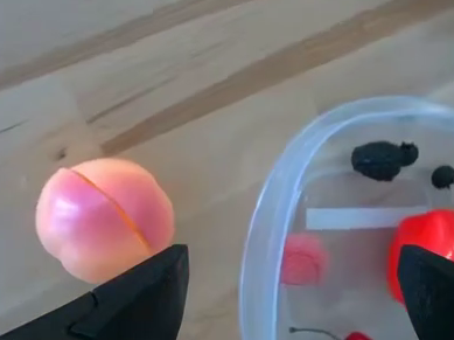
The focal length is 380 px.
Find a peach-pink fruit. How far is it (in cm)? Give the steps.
Location: (105, 213)
Endpoints: (45, 247), (157, 183)
Apparent span = sqrt((157 - 45)^2 + (247 - 183)^2) = 129 px
Actual span: about 4.8 cm
Distance = focal length * actual span / apparent span = 380 * 4.8 / 129 = 14.1 cm
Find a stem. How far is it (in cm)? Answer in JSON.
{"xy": [292, 330], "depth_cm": 22.3}
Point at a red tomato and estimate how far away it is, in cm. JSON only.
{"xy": [437, 230], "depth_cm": 20.9}
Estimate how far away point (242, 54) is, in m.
0.193
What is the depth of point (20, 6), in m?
0.157
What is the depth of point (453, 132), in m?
0.248
